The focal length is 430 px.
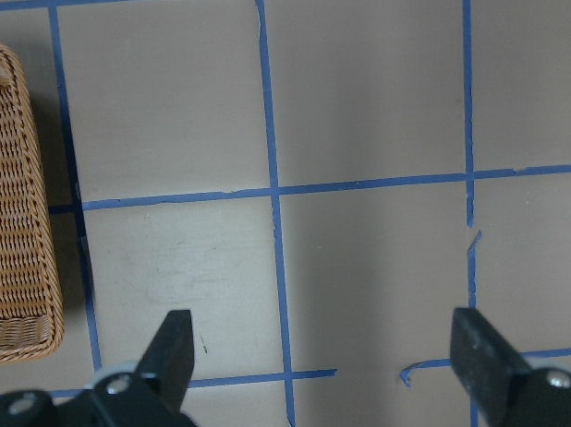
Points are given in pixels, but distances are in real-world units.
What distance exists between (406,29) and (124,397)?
0.510 m

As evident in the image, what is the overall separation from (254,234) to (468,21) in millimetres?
356

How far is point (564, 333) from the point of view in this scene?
0.551 meters

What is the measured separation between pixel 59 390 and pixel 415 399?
0.459 meters

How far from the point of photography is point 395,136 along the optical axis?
516 mm

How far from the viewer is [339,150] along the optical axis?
518 millimetres

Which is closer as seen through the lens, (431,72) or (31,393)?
(31,393)

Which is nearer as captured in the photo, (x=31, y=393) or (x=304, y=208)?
(x=31, y=393)

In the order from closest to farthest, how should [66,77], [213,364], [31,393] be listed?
[31,393] < [66,77] < [213,364]

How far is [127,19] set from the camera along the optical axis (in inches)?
19.58

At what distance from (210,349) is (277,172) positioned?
0.239 meters

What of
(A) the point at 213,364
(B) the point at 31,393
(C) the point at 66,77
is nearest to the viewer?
(B) the point at 31,393

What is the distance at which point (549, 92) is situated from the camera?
511mm

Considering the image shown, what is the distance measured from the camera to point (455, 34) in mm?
501

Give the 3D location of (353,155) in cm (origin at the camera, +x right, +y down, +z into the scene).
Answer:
(8.2, -7.0, 51.9)

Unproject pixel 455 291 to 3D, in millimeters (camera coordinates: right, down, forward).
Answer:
(214, 99, 542)

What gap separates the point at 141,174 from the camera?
520mm

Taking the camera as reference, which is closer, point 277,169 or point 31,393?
point 31,393

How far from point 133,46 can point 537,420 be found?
530mm

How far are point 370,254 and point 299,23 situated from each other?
28.6 cm

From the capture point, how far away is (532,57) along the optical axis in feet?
1.658

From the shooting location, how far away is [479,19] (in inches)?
19.66

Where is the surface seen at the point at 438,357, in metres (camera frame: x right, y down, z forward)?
(0.197, 0.186, 0.553)
